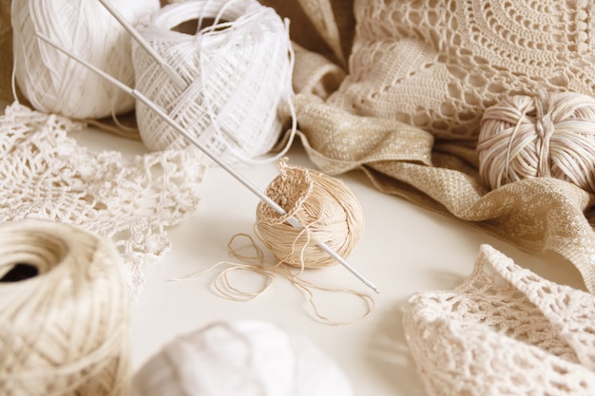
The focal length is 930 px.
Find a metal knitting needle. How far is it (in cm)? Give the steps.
Pixel: (209, 155)
Edges: (38, 32), (377, 289)
Apparent size = sqrt((377 - 38)^2 + (289 - 32)^2) = 425 px
Actual size: about 24.0 cm
Distance from the camera = focal length * actual size / apparent size = 930 * 24.0 / 425 = 52.5 cm
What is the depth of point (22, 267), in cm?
41.9
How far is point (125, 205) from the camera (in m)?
0.602
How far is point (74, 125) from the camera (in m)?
0.691
